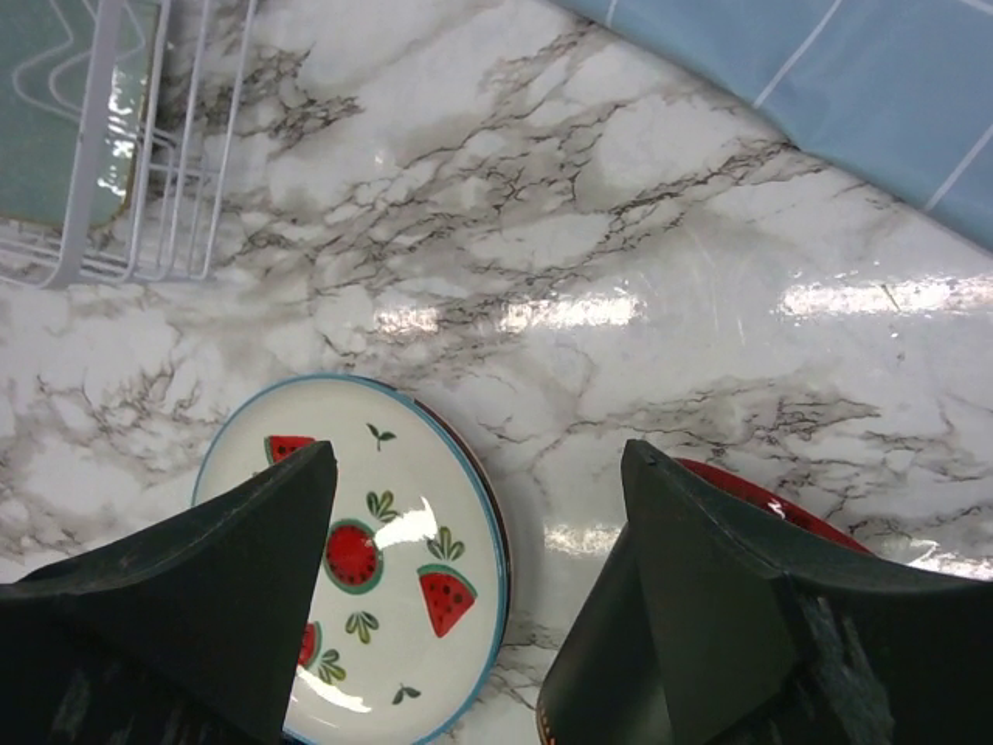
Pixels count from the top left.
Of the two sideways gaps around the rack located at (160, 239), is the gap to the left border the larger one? no
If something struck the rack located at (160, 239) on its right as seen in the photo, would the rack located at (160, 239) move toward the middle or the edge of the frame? the edge
